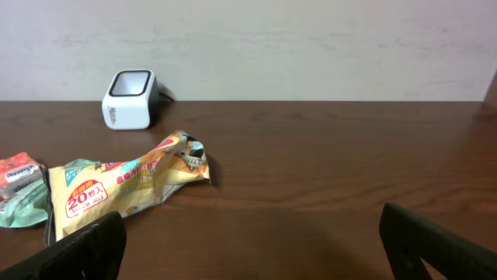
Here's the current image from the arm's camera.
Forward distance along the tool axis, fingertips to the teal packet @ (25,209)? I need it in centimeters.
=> Roughly 15.6 cm ahead of the tips.
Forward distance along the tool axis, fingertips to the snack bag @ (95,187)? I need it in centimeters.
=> Roughly 13.8 cm ahead of the tips.
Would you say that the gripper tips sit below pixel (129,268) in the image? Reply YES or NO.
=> NO.
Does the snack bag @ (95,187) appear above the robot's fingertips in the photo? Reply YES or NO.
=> YES.
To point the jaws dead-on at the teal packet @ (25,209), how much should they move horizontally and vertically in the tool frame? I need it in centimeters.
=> It's 25.8 cm left and 12.4 cm down.
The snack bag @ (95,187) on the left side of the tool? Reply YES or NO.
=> YES
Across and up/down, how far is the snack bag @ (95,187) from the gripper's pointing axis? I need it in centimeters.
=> You'd move 15.4 cm left and 8.0 cm down.
